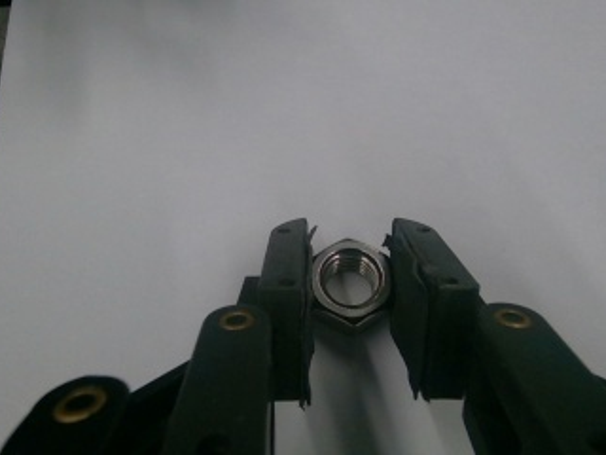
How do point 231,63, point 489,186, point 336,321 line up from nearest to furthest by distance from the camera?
point 336,321 → point 489,186 → point 231,63

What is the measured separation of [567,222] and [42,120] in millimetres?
173

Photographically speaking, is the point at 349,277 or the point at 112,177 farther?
the point at 112,177

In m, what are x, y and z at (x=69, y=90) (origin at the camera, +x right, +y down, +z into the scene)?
(-0.084, -0.049, 0.150)

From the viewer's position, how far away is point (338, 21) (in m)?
0.17

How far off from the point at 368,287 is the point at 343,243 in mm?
12

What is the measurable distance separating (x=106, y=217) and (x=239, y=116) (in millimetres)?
54

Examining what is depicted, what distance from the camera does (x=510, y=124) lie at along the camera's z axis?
13.8cm

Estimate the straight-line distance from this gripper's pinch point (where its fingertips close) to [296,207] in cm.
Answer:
2.3

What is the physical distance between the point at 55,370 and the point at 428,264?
0.308 ft

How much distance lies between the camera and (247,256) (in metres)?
0.12

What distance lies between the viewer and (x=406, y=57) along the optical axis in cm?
15.5

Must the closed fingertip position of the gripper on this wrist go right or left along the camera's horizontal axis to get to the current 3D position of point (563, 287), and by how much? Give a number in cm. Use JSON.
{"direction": "right", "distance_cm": 5.9}

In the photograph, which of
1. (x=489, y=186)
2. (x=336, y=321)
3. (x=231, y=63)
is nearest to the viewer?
(x=336, y=321)

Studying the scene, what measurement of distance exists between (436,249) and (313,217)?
0.05 meters

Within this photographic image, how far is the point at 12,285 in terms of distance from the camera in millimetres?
114

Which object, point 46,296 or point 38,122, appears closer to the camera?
point 46,296

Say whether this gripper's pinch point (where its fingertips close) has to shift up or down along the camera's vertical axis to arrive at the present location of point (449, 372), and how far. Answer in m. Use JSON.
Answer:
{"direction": "down", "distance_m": 0.019}

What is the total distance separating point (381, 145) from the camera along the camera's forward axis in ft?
0.44

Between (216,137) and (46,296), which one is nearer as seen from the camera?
(46,296)

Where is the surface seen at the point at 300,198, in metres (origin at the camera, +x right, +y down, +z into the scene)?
(-0.001, -0.009, 0.126)

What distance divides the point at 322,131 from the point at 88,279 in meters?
0.08

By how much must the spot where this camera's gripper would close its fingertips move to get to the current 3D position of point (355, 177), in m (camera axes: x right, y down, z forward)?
(0.004, -0.022, 0.017)

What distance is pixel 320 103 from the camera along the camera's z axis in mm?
145

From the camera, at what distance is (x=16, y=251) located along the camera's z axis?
0.392ft

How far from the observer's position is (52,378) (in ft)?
0.34

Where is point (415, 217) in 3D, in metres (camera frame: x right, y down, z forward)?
(0.034, -0.003, 0.122)
